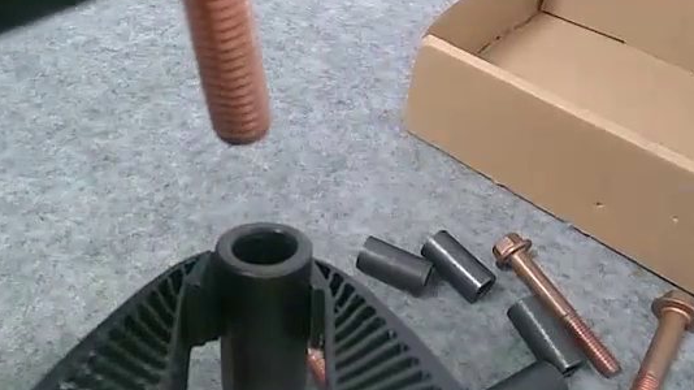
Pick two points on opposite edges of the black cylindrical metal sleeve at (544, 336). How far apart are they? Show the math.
Actual span ≈ 1.7 cm
Edge pixels: (530, 348), (561, 324)
Span in the image = √((561 - 530)² + (348 - 324)²) = 39 px
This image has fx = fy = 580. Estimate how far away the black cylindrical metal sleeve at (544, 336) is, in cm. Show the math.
Depth = focal length × actual span / span in the image = 580 × 1.7 / 39 = 25.3 cm
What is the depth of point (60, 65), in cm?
39.8
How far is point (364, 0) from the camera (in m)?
0.458
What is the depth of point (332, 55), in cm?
41.1
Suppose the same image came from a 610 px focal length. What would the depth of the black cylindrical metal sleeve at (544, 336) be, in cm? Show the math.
Depth = focal length × actual span / span in the image = 610 × 1.7 / 39 = 26.6 cm
